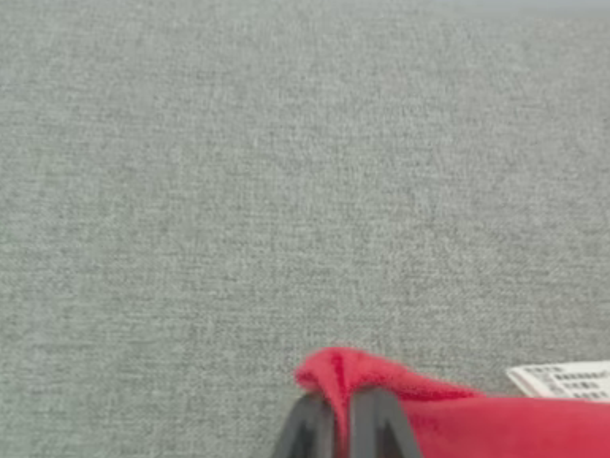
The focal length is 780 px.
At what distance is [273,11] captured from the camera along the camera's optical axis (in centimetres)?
25.5

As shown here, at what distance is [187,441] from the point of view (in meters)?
0.15

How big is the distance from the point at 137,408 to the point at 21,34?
0.14 m

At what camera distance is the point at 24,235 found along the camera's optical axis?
182 millimetres

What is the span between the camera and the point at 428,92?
22.8cm

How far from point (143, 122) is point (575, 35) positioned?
0.14 metres

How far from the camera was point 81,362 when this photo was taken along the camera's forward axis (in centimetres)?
15.9

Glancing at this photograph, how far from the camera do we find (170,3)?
255 mm

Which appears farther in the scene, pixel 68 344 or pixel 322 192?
pixel 322 192

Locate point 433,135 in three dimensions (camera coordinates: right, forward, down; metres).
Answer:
(0.035, 0.214, -0.024)

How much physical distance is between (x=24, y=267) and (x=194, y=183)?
0.148 ft

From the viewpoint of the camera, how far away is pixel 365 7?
0.26 metres

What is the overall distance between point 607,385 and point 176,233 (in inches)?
4.03

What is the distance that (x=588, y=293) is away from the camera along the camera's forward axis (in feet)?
0.58

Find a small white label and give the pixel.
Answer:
(580, 382)

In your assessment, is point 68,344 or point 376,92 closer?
point 68,344

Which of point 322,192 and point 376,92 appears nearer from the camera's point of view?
point 322,192

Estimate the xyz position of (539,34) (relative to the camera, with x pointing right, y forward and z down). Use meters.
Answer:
(0.075, 0.257, -0.061)
